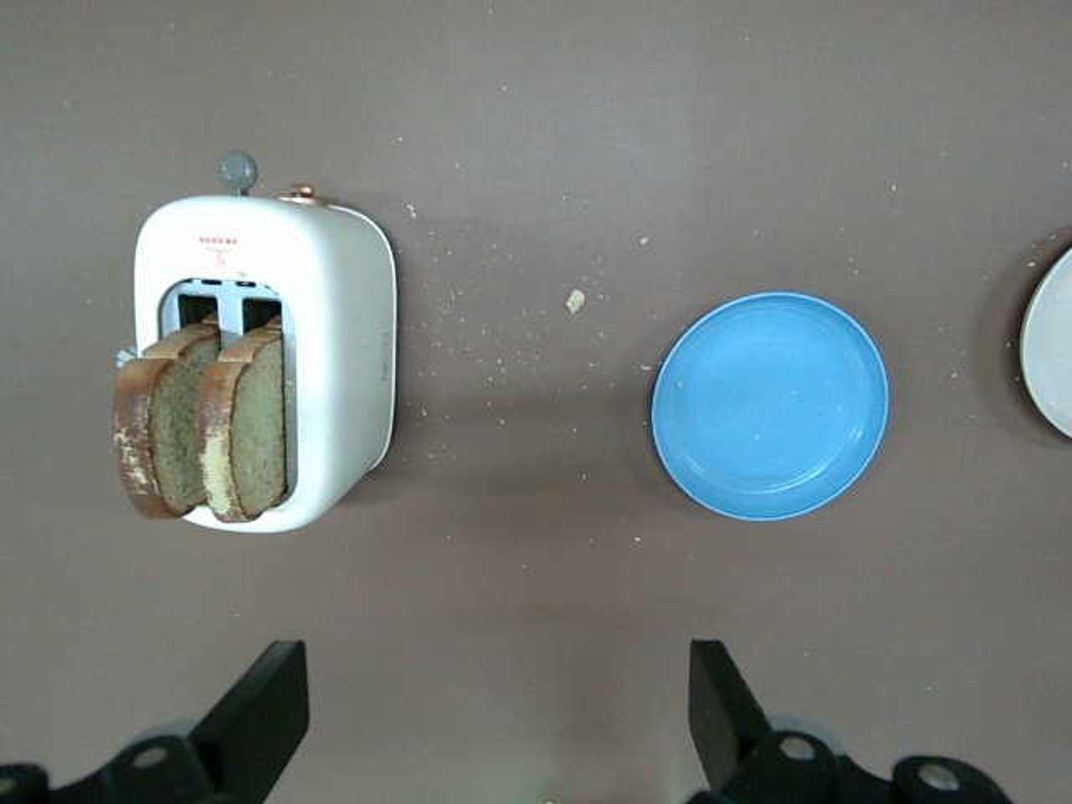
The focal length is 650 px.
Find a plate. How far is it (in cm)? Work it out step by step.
Location: (773, 392)
Endpoints: (654, 407), (886, 407)
Size in pixels = 886 - 654 = 232 px
True size ≈ 19.7 cm
Depth = focal length × true size / size in pixels = 650 × 19.7 / 232 = 55.2 cm
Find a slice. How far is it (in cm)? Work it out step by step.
Location: (240, 401)
Endpoints: (239, 341), (243, 522)
Size in pixels = √((243 - 239)² + (522 - 341)²) = 181 px
True size ≈ 10.4 cm
Depth = focal length × true size / size in pixels = 650 × 10.4 / 181 = 37.3 cm
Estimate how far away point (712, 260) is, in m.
0.542
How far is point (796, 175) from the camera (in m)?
0.524
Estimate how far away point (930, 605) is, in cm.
60.6
